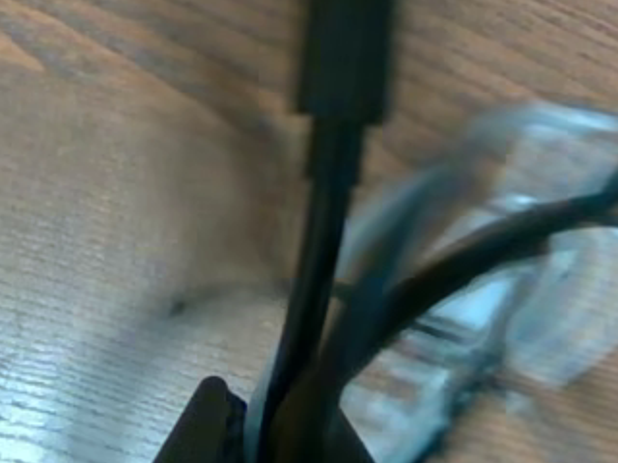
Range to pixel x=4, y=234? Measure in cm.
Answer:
Approximately 22.2 centimetres.
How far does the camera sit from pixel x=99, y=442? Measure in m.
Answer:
I'd say 0.232 metres.
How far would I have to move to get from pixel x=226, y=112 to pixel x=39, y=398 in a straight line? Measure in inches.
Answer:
About 5.0 inches apart.
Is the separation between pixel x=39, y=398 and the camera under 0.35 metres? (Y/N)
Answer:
Y
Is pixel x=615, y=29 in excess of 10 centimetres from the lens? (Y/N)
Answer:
Y
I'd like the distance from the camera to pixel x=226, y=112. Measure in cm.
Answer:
24.2 centimetres.
